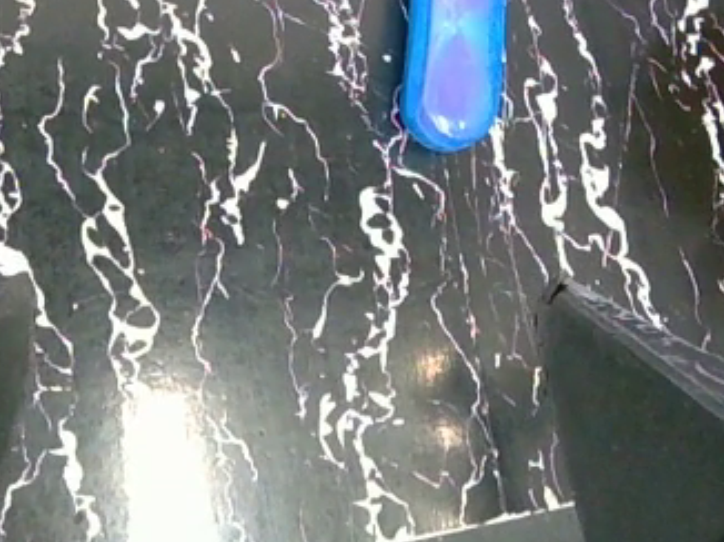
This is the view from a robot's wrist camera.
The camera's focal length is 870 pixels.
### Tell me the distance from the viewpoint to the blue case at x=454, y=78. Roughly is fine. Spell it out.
fifty-three centimetres

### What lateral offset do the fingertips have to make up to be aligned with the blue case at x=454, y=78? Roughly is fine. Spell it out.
right by ten centimetres

